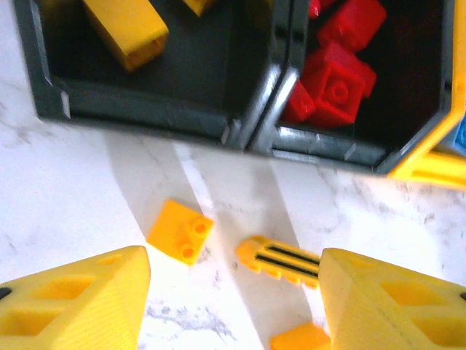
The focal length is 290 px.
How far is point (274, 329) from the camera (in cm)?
22.0
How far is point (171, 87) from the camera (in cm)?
20.3
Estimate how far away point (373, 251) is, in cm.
25.3
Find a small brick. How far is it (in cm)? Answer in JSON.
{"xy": [180, 230], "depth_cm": 17.9}
